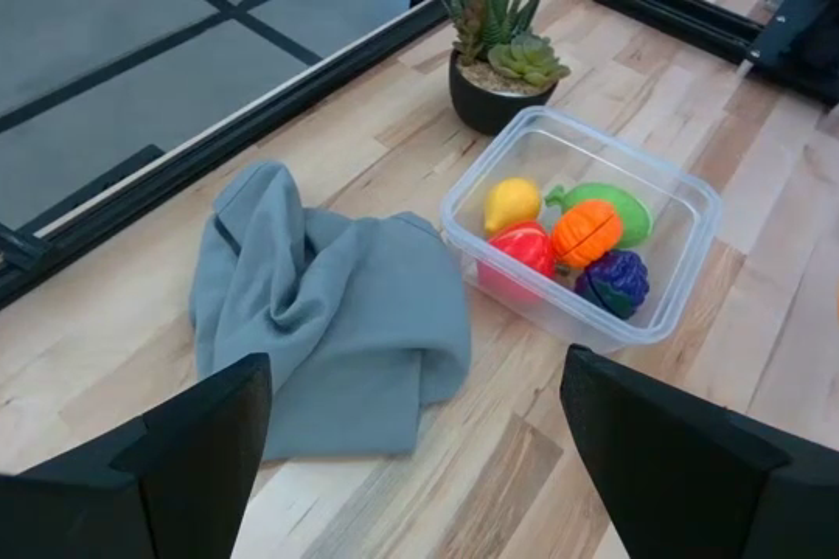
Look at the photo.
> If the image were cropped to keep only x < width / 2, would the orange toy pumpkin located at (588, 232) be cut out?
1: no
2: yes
2
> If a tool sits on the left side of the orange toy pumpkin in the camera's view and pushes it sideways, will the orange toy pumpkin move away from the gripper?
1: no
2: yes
2
